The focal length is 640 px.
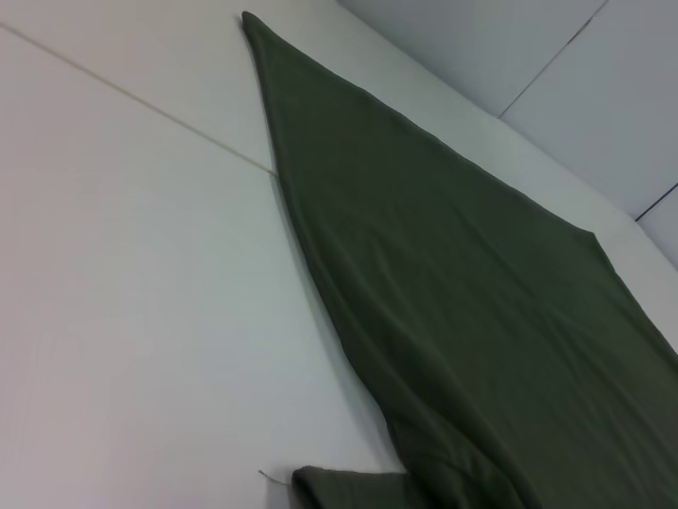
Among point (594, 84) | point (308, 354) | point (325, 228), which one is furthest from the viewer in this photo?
point (594, 84)

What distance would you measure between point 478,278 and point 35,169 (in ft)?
1.05

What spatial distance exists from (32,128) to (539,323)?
37.4 cm

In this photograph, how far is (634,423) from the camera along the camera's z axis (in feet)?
1.54

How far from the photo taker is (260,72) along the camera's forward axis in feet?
1.64

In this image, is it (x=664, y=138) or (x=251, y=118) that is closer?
(x=251, y=118)

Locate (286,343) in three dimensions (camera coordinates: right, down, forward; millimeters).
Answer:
(-20, 37, 281)

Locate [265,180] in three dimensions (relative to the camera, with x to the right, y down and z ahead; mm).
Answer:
(-39, -46, 380)

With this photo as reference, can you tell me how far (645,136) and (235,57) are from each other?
0.87 meters

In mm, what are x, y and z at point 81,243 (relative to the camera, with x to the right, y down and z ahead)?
(-94, -6, 244)

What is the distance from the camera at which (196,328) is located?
252 millimetres

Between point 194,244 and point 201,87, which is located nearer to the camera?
point 194,244

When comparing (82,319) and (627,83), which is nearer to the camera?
(82,319)

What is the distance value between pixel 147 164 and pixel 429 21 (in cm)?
72.3

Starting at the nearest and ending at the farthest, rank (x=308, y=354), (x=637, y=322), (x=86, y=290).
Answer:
(x=86, y=290) < (x=308, y=354) < (x=637, y=322)

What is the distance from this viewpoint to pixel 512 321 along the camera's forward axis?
46.3 centimetres

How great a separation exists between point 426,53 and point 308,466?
2.710ft

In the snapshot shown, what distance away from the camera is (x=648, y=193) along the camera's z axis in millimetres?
1197

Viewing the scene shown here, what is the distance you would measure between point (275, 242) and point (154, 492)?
0.17m

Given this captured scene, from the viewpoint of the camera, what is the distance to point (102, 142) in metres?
0.30

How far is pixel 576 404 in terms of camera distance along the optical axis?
1.410 ft

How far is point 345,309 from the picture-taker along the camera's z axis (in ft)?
1.05

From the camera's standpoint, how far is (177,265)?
0.27 meters
